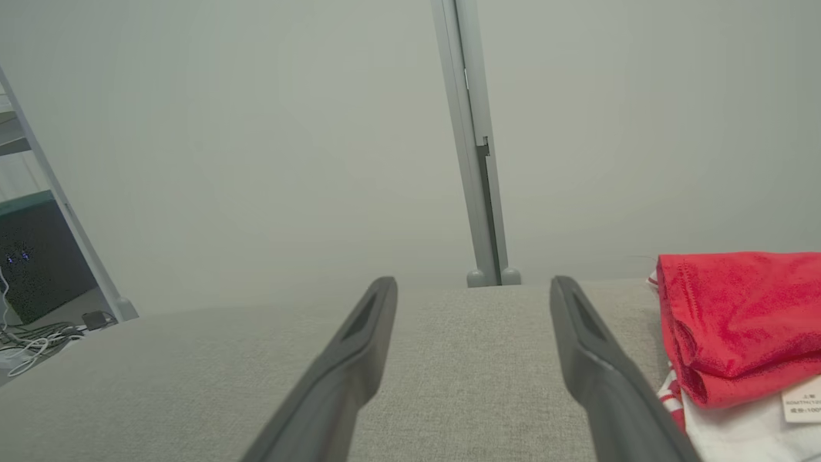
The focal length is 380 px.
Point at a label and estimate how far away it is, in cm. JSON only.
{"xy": [810, 401], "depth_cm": 18.9}
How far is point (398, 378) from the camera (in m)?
0.304
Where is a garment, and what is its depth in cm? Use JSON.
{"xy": [776, 318], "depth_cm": 22.1}
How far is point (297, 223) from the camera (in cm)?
80.6
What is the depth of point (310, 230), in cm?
80.9
